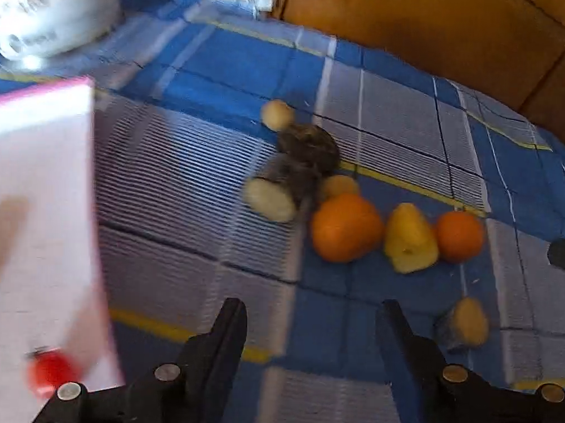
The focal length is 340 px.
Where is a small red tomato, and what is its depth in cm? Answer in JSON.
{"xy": [51, 367], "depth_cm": 10.6}
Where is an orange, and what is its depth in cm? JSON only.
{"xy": [345, 227], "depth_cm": 19.2}
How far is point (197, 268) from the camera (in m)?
0.181
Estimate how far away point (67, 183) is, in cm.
17.7
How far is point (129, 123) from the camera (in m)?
0.219
